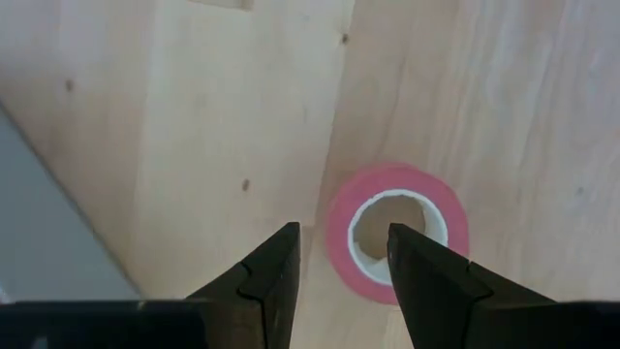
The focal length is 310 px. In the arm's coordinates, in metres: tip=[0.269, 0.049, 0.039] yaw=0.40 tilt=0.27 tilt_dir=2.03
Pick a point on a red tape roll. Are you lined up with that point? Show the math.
Red tape roll: pixel (448, 202)
Where the gripper would land: (337, 218)
Error right in the image ~ 0.047 m
Error up in the image ~ 0.007 m
Image right, in the arm's axes = (cos(yaw), sin(yaw)) = (cos(0.40), sin(0.40)) = (0.921, 0.389)
Image up, in the arm's axes = (-sin(yaw), cos(yaw)) = (-0.389, 0.921)
Move = error right * image right + error up * image up = 0.047 * (0.921, 0.389) + 0.007 * (-0.389, 0.921) = (0.041, 0.025) m
New position = tip + move = (0.269, 0.049) + (0.041, 0.025) = (0.310, 0.074) m
Distance to move = sqrt(0.041**2 + 0.025**2) = 0.048 m
Lined up (within 0.02 m)? 0.048 >= 0.02, so no
